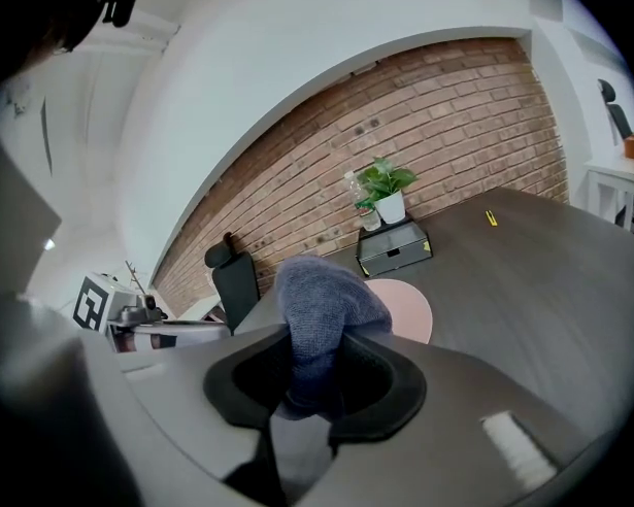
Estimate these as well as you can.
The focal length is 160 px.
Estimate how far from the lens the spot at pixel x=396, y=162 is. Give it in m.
0.524 m
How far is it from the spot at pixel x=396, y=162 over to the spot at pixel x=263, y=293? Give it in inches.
44.4 in
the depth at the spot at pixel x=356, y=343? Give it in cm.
7.5 cm
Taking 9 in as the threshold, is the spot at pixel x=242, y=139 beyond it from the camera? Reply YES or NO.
YES
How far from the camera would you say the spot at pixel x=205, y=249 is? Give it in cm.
112.2 cm
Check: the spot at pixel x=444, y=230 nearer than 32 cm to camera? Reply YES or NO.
NO
